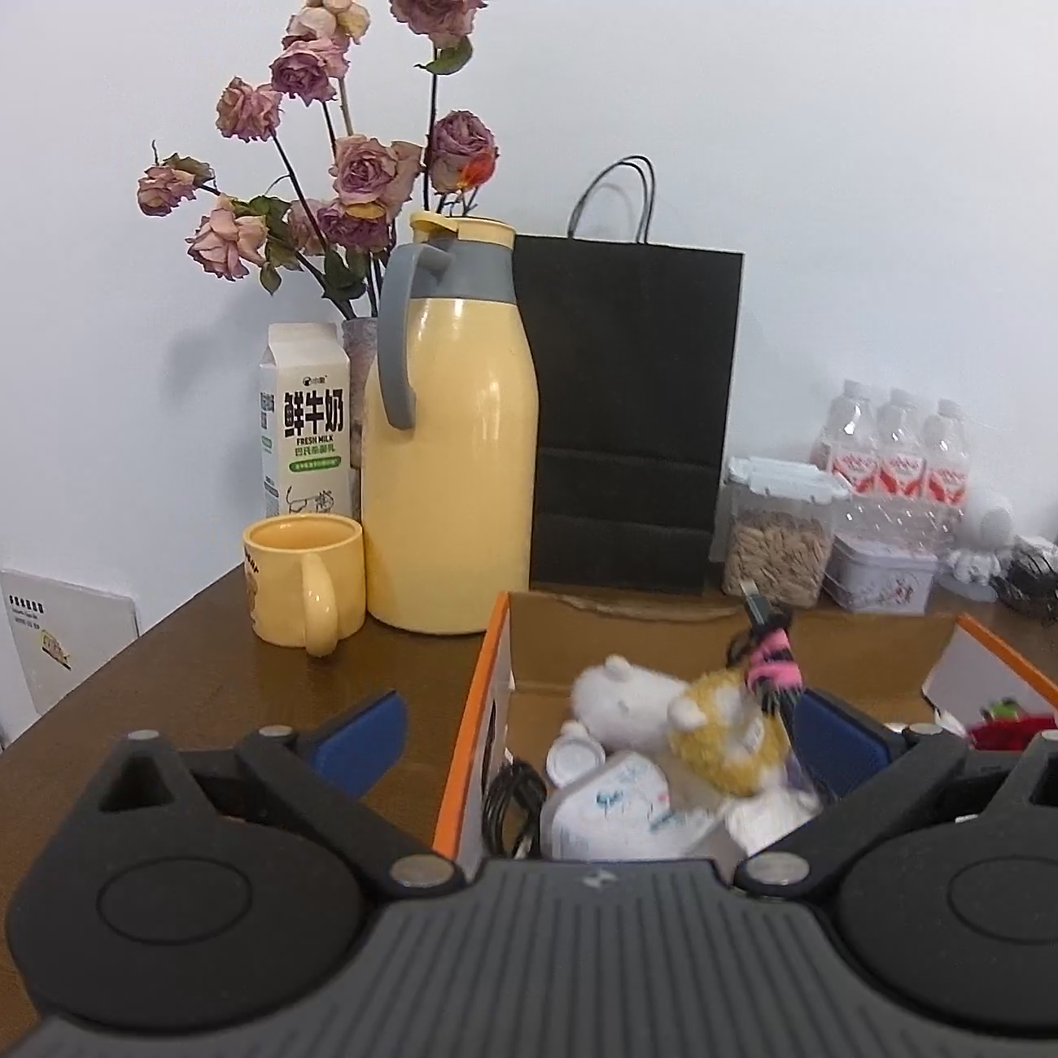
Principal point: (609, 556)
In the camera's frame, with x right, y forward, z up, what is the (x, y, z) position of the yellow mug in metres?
(-0.200, 0.377, -0.013)
